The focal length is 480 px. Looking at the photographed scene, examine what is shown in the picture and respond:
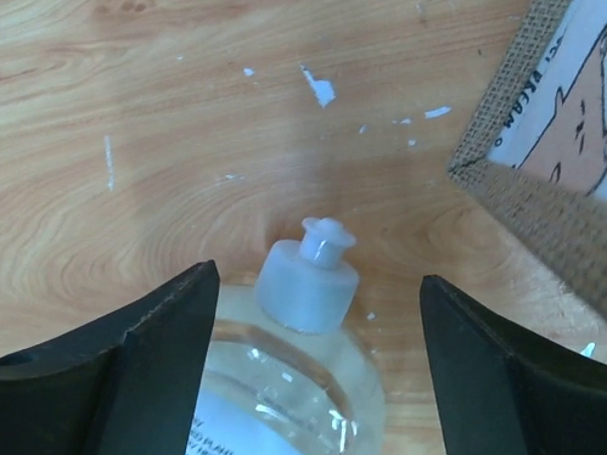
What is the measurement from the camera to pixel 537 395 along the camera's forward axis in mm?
67

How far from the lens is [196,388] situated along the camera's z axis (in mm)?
131

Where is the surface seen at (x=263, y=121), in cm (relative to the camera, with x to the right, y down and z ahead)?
(-1.5, -4.0, 17.8)

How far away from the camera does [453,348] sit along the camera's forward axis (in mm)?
111

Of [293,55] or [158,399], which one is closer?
[158,399]

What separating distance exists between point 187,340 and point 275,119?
90 millimetres

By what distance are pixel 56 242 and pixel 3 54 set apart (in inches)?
3.25

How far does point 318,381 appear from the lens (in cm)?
15.0

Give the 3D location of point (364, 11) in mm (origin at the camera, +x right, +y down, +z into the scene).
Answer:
(21, -75, 162)

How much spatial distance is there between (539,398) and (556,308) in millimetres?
111

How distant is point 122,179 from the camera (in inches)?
7.81

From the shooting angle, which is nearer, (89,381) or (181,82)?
(89,381)

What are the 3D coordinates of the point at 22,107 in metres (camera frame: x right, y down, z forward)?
(-0.120, -0.051, 0.204)

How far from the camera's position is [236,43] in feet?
0.576

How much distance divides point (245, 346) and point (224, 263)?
49mm

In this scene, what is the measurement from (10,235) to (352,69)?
170 millimetres

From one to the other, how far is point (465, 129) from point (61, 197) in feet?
0.551

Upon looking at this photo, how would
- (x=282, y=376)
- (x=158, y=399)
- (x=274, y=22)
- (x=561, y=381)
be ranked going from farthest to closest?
(x=274, y=22)
(x=282, y=376)
(x=158, y=399)
(x=561, y=381)

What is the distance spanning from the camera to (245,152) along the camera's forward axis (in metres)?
0.182

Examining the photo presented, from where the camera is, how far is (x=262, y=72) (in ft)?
0.575

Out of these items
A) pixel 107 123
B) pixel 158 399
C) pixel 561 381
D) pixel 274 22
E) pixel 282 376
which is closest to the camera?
pixel 561 381

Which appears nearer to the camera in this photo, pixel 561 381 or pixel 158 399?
pixel 561 381

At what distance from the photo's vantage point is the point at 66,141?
202 mm
